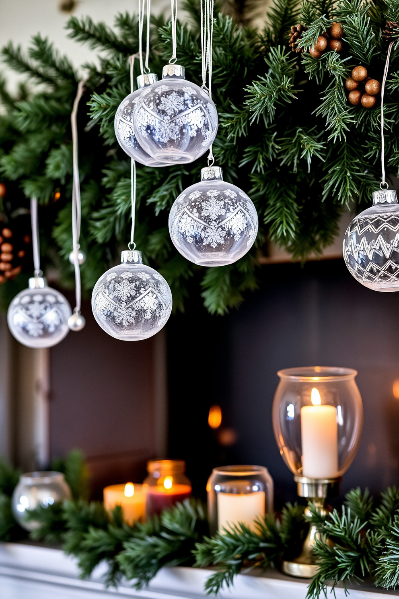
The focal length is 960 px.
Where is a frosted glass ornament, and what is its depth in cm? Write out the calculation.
Location: (213, 220)
Edge pixels: (210, 166), (215, 265)
Span in pixels = √((215 − 210)² + (265 − 166)²) = 99 px
Real span ≈ 8.8 cm
Distance = focal length × real span / span in pixels = 960 × 8.8 / 99 = 85.3 cm
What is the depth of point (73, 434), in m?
1.433
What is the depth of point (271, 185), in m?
1.012
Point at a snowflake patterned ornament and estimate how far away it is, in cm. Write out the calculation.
Location: (175, 118)
Edge pixels: (167, 65), (180, 163)
Span in pixels = √((180 − 167)² + (163 − 65)²) = 99 px
Real span ≈ 8.7 cm
Distance = focal length × real span / span in pixels = 960 × 8.7 / 99 = 84.4 cm
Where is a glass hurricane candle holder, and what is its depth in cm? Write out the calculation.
Location: (316, 438)
Edge pixels: (307, 576), (321, 368)
Span in pixels = √((321 − 307)² + (576 − 368)²) = 208 px
Real span ≈ 23.8 cm
Distance = focal length × real span / span in pixels = 960 × 23.8 / 208 = 109.8 cm
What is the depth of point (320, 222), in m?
1.076
